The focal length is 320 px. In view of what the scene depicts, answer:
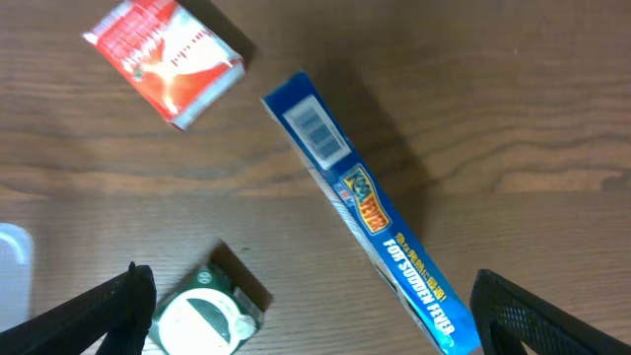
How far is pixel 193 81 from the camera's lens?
0.220m

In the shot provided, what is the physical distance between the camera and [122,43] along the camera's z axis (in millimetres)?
214

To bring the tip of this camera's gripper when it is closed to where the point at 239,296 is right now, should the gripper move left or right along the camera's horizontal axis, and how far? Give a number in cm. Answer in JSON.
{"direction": "left", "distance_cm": 5.5}

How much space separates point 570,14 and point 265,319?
37.6 centimetres

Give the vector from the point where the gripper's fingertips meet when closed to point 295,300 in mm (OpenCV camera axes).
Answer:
(-14, 66, 165)

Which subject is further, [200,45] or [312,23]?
[312,23]

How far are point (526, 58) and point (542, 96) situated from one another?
3.6 cm

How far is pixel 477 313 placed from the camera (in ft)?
0.303

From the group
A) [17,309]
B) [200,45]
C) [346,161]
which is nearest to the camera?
[346,161]

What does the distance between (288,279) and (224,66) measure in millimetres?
170

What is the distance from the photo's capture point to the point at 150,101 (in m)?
0.218

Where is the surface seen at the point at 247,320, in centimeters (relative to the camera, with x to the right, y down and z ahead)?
(-4.7, 10.5, 23.0)

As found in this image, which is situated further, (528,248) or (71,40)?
(528,248)

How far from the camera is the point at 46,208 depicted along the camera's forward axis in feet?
0.795

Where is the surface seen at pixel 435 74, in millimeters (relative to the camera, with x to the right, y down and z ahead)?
(105, -87, 273)

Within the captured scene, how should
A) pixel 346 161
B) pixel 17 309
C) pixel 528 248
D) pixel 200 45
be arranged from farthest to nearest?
pixel 528 248 → pixel 17 309 → pixel 200 45 → pixel 346 161

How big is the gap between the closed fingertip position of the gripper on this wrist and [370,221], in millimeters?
71

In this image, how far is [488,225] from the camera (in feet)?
0.905

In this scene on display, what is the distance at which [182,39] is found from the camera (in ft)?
0.711

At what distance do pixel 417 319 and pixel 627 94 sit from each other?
0.298m

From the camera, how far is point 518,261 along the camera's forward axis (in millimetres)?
278

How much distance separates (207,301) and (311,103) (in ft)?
0.527

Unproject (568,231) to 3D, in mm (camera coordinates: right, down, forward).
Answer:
(229, 49, 283)

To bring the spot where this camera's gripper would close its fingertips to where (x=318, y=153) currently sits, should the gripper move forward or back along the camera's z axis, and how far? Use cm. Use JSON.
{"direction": "forward", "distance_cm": 6.3}

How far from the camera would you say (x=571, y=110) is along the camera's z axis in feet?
0.933

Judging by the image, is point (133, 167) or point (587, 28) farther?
point (587, 28)

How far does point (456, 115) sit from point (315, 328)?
216 millimetres
